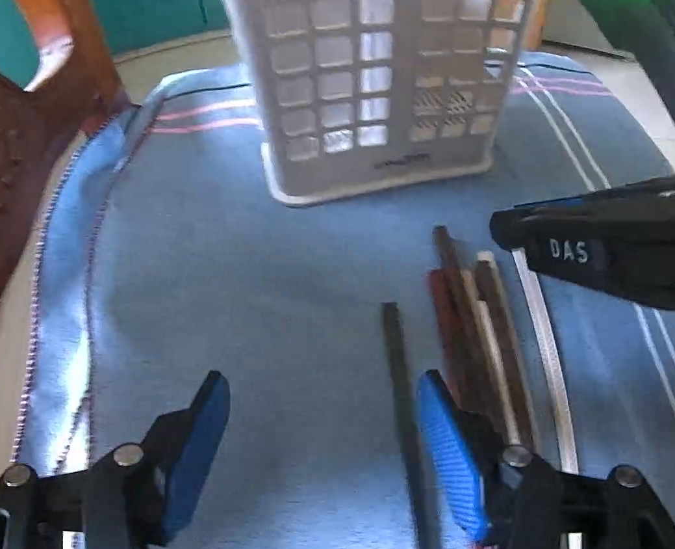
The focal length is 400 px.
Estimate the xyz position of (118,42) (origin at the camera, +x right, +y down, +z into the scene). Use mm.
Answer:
(-812, -879, 1155)

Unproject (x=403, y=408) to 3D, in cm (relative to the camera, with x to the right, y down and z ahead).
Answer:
(2.8, 5.6, 16.0)

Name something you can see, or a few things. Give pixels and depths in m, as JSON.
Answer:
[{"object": "blue striped cloth", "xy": [241, 283], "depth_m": 0.194}, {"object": "white slotted utensil basket", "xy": [377, 55], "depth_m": 0.160}, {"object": "black chopstick", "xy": [400, 380], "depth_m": 0.167}]

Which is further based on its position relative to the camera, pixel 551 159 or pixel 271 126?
pixel 551 159

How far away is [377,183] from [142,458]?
0.193 metres

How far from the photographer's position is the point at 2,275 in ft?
0.404

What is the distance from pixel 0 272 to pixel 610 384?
11.01 inches

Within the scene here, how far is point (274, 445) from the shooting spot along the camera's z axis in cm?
15.0

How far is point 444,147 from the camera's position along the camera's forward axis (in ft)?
0.722

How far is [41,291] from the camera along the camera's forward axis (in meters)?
0.184

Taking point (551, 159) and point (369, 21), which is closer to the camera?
point (369, 21)

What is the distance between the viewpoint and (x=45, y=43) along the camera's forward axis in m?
0.173

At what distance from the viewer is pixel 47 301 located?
18.2 centimetres

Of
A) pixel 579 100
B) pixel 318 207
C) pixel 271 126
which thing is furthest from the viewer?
pixel 579 100

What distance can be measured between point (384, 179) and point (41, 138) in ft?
0.630

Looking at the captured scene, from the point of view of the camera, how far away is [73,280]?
0.606ft

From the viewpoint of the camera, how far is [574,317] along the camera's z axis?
0.581ft

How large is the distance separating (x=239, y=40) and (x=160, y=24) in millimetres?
1436
